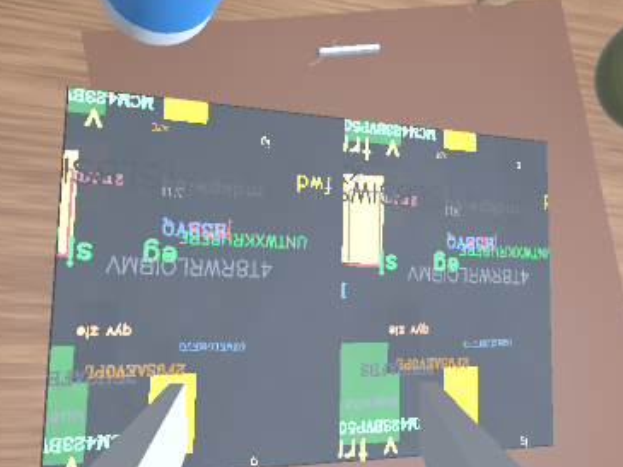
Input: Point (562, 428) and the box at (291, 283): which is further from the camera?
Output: point (562, 428)
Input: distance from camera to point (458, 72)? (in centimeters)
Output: approx. 32.7cm
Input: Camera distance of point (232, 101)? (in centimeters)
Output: approx. 28.2cm
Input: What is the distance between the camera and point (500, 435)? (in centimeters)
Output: approx. 29.0cm
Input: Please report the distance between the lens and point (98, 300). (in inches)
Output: approx. 9.1in
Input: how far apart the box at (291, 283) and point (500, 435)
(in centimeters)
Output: approx. 12.1cm
